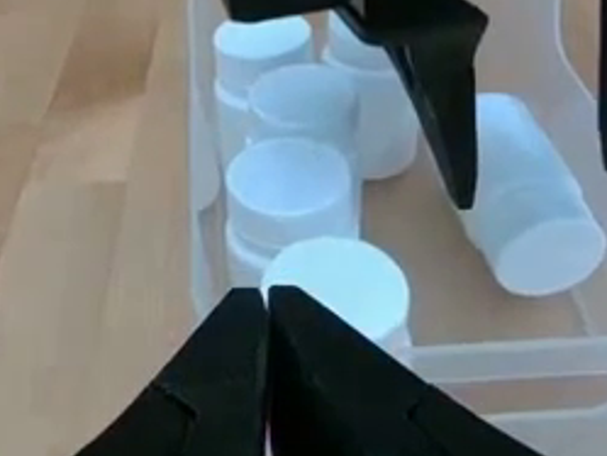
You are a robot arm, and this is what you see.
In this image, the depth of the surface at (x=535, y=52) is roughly fifteen inches.
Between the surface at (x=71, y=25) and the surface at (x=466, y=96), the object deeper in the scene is the surface at (x=71, y=25).
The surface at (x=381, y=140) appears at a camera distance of thirteen inches.
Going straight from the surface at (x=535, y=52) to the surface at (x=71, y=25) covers ten inches.
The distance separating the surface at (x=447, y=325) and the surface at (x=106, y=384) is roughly five inches.
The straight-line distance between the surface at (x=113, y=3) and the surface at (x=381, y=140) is nine inches.
